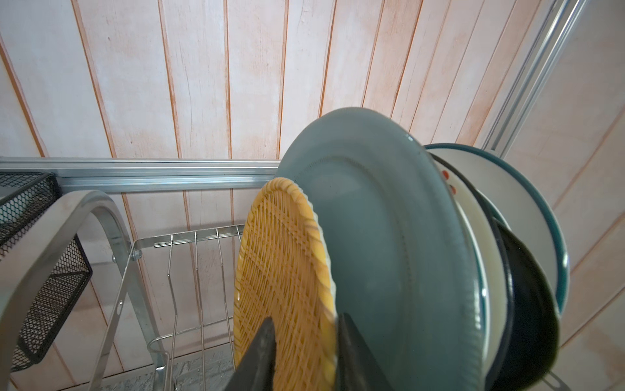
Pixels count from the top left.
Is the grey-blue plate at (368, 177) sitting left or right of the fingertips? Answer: right
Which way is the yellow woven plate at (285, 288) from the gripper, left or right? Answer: left
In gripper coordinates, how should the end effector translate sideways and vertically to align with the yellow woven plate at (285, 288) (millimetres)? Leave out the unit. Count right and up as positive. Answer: (-15, -27)
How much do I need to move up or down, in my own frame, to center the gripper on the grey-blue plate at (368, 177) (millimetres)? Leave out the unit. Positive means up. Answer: +41
